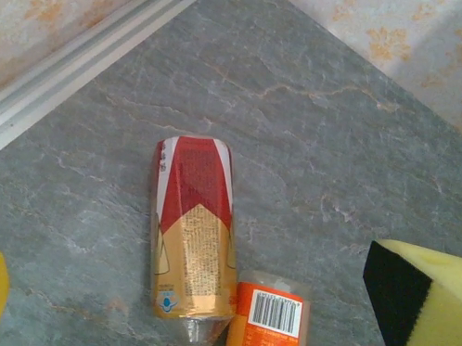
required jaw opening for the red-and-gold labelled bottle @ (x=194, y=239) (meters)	0.063
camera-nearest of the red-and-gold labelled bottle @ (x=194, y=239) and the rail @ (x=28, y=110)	red-and-gold labelled bottle
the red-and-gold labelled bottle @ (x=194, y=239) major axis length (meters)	0.137
